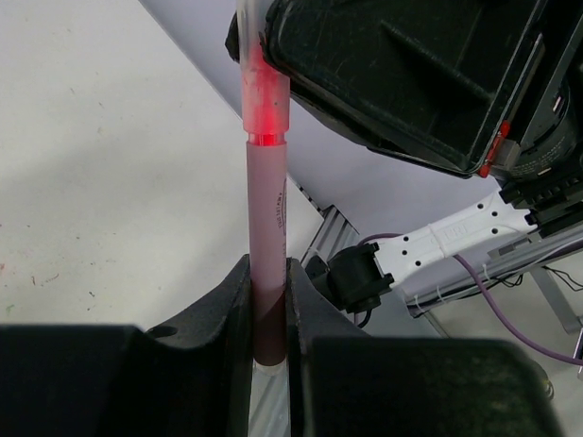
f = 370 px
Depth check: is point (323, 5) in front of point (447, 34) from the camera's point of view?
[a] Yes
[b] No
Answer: [a] Yes
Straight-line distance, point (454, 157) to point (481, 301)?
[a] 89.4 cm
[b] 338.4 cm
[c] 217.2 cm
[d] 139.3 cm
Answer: [a] 89.4 cm
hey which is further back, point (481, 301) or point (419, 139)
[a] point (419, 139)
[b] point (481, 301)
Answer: [b] point (481, 301)
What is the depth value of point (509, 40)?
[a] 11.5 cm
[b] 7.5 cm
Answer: [a] 11.5 cm
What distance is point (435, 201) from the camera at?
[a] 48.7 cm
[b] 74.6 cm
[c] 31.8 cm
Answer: [b] 74.6 cm
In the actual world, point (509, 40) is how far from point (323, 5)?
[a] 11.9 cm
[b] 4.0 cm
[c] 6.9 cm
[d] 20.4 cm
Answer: [c] 6.9 cm
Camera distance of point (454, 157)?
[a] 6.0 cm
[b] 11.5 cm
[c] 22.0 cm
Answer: [b] 11.5 cm
